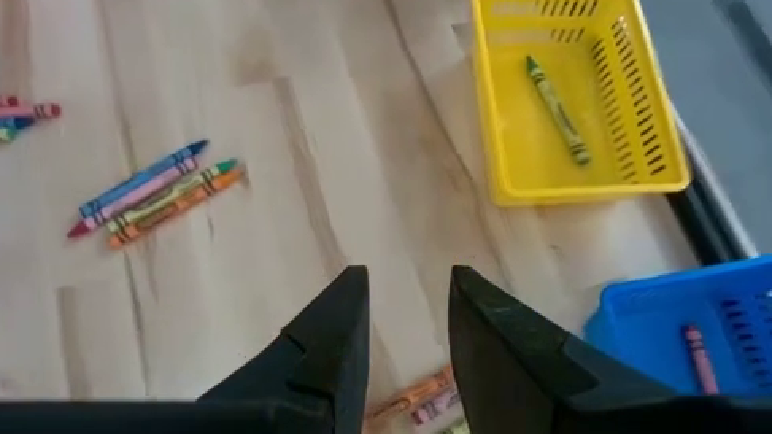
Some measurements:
Operator: For a person standing where the camera is and facing the same way, which hand, right or left, is farther from the blue bin @ [717, 342]?
[A] right
[B] left
Robot: [B] left
Operator: Which way, right or left, should a helper shove the green crayon @ [558, 113], as seen by the camera, so the gap between it and the gripper grows?
[A] right
[B] left
Robot: [A] right
